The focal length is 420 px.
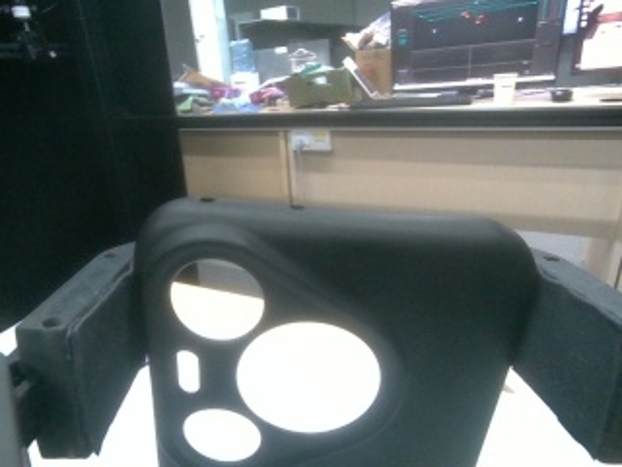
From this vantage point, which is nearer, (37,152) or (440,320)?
(440,320)

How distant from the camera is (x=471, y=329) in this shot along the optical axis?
81 mm

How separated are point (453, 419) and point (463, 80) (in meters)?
1.882

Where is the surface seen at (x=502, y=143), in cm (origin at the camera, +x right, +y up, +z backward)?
(62.9, 29.8, -143.5)

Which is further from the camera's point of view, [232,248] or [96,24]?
[96,24]

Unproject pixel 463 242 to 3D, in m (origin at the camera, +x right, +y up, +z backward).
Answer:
(0.027, -0.002, -0.077)

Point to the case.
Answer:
[329,329]

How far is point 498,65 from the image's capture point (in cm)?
168.5

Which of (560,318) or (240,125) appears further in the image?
(240,125)

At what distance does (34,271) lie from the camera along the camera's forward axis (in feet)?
4.272

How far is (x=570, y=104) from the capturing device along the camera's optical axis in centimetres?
106.7

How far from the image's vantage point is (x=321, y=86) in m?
1.729

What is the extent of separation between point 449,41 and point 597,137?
68.1cm

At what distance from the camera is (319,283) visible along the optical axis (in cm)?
7.7

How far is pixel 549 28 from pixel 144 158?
5.000 feet

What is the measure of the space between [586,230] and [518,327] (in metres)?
1.622

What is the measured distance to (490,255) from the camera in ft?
0.254

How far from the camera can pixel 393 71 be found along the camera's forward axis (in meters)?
1.823
